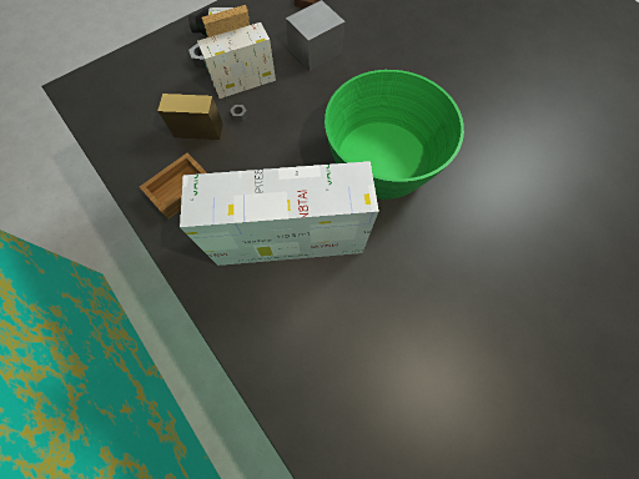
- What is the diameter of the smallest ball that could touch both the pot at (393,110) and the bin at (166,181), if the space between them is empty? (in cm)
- approx. 19.4 cm
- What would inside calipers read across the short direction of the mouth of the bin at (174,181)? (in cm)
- approx. 4.5 cm
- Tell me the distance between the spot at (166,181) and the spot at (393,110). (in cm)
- approx. 39.9 cm
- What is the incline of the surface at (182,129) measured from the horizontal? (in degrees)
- approx. 90°
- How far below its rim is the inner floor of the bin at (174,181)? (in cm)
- approx. 2.0 cm
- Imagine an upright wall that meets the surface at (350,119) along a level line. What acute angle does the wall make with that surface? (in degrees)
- approx. 16°
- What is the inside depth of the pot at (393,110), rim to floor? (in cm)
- approx. 8.9 cm
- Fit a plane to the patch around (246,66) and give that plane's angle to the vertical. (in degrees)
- approx. 0°
